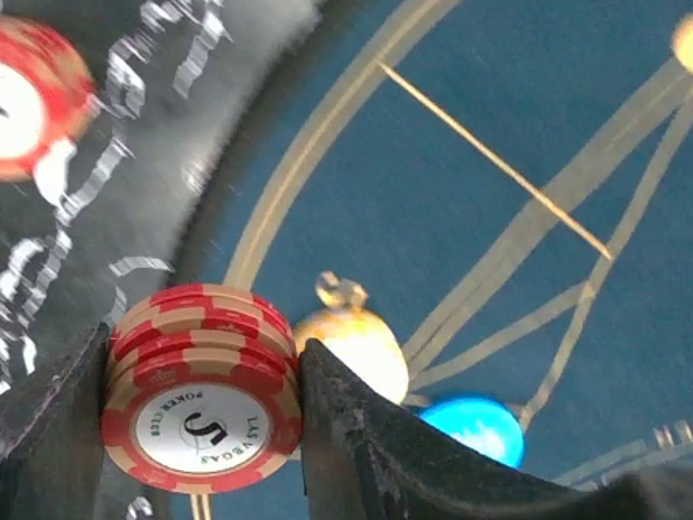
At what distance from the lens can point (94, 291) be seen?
22.8 cm

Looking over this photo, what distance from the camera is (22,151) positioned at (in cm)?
17.5

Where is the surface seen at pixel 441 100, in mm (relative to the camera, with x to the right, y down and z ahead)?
(28, -48, 214)

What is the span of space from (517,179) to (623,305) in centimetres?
7.0

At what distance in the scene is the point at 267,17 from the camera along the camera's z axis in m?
0.20

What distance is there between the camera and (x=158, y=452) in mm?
127

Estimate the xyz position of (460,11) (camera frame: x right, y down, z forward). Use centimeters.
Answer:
(3.1, -7.1, 20.1)

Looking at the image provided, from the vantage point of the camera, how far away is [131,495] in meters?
0.28

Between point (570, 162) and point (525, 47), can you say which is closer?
point (525, 47)

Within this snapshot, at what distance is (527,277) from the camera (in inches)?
9.98

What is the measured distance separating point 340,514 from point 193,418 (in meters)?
0.04

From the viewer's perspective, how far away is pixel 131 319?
129mm

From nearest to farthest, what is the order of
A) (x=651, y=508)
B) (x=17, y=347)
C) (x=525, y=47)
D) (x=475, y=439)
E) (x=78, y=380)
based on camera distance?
(x=651, y=508) < (x=78, y=380) < (x=525, y=47) < (x=17, y=347) < (x=475, y=439)

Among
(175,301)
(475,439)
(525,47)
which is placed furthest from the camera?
(475,439)

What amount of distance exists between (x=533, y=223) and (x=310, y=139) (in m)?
0.08

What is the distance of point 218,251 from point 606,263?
0.14m

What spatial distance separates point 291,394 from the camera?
4.97 inches

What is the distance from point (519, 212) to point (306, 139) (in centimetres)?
7.8

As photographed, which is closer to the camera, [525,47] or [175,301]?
[175,301]

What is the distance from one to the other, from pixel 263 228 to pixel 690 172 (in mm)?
140

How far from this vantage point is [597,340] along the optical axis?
0.893 feet

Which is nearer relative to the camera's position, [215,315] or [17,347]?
[215,315]

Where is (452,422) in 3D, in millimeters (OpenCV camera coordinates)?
(39, 63, 273)
